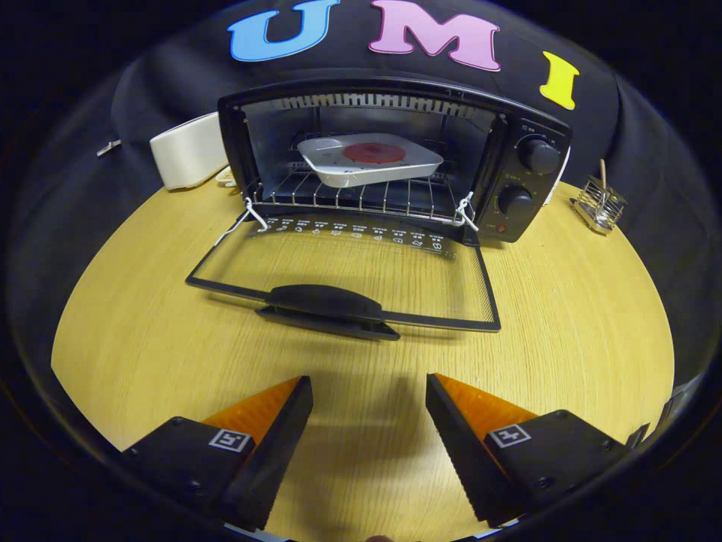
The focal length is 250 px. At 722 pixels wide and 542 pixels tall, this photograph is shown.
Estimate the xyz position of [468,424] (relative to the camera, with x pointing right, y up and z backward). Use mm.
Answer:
(45, -73, -77)

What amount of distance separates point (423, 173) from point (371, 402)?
254mm

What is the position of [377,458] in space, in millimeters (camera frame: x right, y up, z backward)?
(10, -150, -124)

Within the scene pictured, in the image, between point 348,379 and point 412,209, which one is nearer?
point 348,379

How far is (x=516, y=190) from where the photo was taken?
18.7cm

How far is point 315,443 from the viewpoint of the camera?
0.132 meters

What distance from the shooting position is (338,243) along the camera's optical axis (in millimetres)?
264

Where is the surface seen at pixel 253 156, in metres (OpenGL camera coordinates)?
(-0.117, 0.141, -0.220)

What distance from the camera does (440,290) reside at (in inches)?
8.89

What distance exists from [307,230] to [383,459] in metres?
0.269

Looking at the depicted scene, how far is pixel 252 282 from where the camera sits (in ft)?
0.742

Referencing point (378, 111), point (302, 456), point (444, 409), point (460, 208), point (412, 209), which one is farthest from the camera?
point (378, 111)

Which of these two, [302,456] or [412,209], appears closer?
[302,456]

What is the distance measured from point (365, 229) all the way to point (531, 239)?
234 mm

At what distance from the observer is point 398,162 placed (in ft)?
0.820

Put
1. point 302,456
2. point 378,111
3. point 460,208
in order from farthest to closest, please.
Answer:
point 378,111, point 460,208, point 302,456

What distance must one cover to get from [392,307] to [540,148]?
21.1 cm

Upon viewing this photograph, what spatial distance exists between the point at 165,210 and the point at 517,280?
57.0 cm

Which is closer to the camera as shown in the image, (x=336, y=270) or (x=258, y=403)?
(x=258, y=403)

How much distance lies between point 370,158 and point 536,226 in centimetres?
27.6

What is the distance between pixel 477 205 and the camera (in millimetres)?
220

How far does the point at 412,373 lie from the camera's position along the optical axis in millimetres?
172

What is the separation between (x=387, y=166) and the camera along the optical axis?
24.3 centimetres
